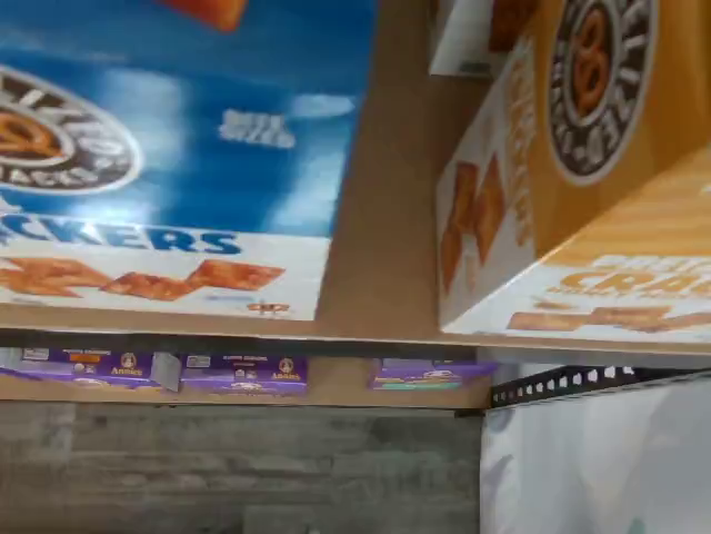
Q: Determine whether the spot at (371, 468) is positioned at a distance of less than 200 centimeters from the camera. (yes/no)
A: yes
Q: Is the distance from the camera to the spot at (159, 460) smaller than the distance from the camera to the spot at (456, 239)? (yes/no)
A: no
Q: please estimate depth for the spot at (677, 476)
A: Its depth is about 56.1 centimeters.
